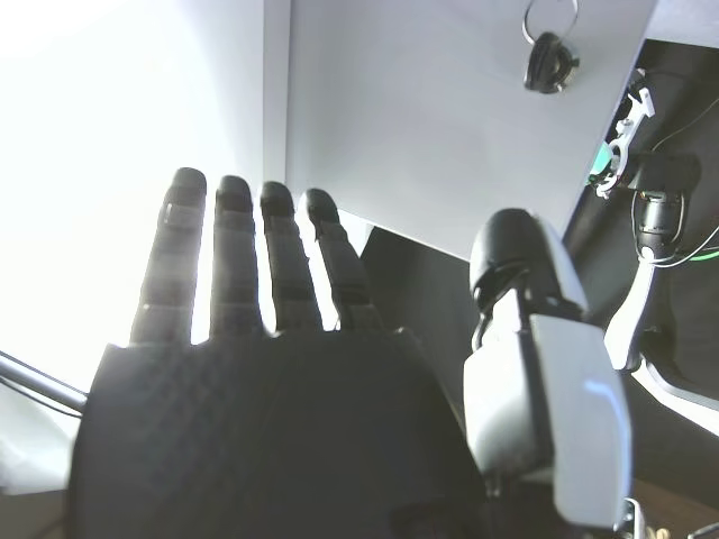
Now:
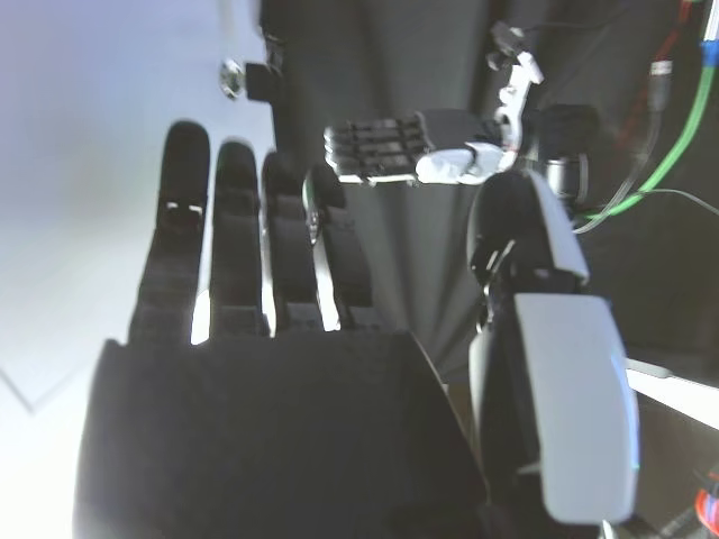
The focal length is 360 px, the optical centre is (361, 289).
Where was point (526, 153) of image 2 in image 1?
[622, 183]
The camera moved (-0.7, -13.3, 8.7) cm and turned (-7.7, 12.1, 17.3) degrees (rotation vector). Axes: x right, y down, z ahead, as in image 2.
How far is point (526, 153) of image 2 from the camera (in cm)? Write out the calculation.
In image 1: (622, 183)
Lens distortion: too large to triangulate
Depth ~ 40.8 cm
